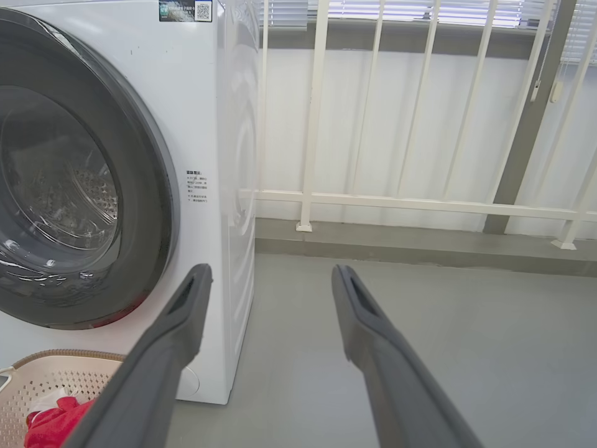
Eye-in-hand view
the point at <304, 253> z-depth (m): 1.36
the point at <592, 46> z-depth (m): 1.22
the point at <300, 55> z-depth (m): 1.31
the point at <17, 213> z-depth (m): 0.50
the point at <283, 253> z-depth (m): 1.36
